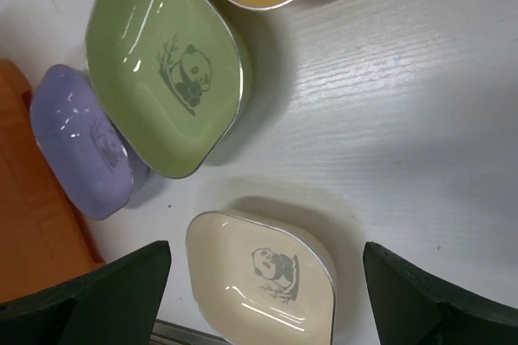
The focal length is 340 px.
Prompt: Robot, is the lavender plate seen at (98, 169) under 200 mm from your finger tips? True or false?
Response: False

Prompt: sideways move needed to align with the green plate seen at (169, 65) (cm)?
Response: Just about 8.6 cm to the left.

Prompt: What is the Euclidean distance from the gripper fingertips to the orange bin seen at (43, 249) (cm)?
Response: I'd put it at 38.4 cm.

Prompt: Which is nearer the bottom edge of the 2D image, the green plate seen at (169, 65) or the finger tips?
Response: The finger tips are nearer the bottom of the 2D image than the green plate seen at (169, 65).

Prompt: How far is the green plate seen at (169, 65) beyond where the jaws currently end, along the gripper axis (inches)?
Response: Around 7.4 in to go.

